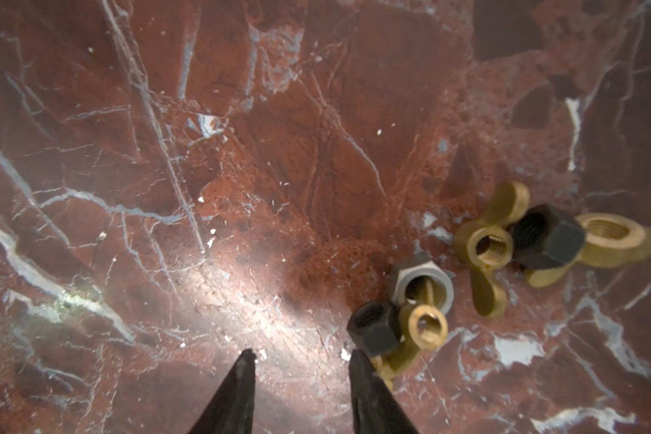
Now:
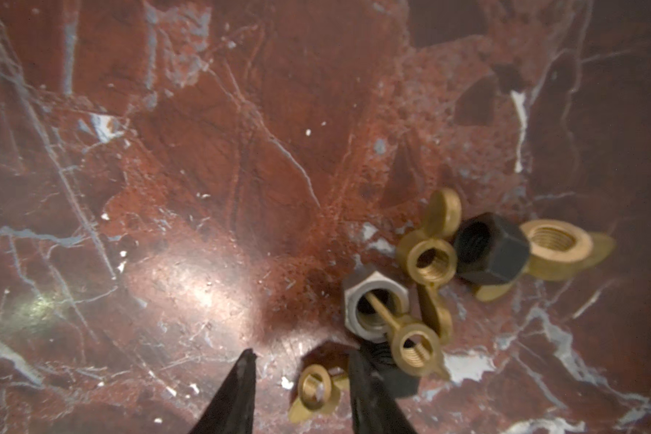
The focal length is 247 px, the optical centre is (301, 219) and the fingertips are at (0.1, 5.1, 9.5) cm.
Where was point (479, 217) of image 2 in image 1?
[534, 208]
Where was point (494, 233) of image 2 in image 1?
[552, 220]
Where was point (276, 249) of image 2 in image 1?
[344, 232]
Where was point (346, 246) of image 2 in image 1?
[407, 232]
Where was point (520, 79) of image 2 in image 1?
[574, 88]
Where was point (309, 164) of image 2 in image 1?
[378, 159]
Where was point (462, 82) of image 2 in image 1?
[520, 90]
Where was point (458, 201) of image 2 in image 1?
[527, 191]
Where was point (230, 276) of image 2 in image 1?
[302, 254]
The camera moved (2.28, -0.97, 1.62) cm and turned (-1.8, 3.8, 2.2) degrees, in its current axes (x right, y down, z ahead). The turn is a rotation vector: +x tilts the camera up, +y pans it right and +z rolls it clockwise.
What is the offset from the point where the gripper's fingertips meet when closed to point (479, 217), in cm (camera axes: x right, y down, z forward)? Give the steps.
Same point in image 1: (534, 208)
Lens distortion: small
Corrected for the turn = (534, 208) rotated by (1.8, -3.8, -2.2) degrees = (505, 193)
Shift in x = 505 − 479 = 26 px
Pixels from centre = 505 − 301 = 204 px
Depth = (focal length × move right − pixels from centre × move ahead) ÷ shift = (247 × 2.28 − 204 × 1.62) ÷ 26 = (563.16 − 330.48) ÷ 26 = 232.68 ÷ 26 = 8.9 cm
Right of the camera = (x − centre x) × depth ÷ focal length = (479 − 301) × 8.9 ÷ 247 = 6.4 cm
Down from the camera = (y − centre y) × depth ÷ focal length = (217 − 219) × 8.9 ÷ 247 = -0.1 cm
Offset = (right, down, depth) − fingertips = (6.4, -0.1, 8.9) − (0.1, 5.1, 9.5) = (6.3, -5.2, -0.6) cm
Between the fingers? no
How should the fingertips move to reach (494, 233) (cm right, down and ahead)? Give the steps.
Same point in image 1: (552, 220)
Lens distortion: small
Corrected for the turn = (552, 220) rotated by (1.8, -3.8, -2.2) degrees = (521, 204)
Shift in y = 204 − 233 = -29 px
Pixels from centre = 204 − 219 = -15 px
Depth = (focal length × move down − pixels from centre × move ahead) ÷ shift = (247 × (-0.97) − (-15) × 1.62) ÷ (-29) = (-239.59 − (-24.3)) ÷ (-29) = -215.29 ÷ (-29) = 7.4 cm
Right of the camera = (x − centre x) × depth ÷ focal length = (494 − 301) × 7.4 ÷ 247 = 5.8 cm
Down from the camera = (y − centre y) × depth ÷ focal length = (233 − 219) × 7.4 ÷ 247 = 0.4 cm
Offset = (right, down, depth) − fingertips = (5.8, 0.4, 7.4) − (0.1, 5.1, 9.5) = (5.7, -4.7, -2.1) cm
Between the fingers? no
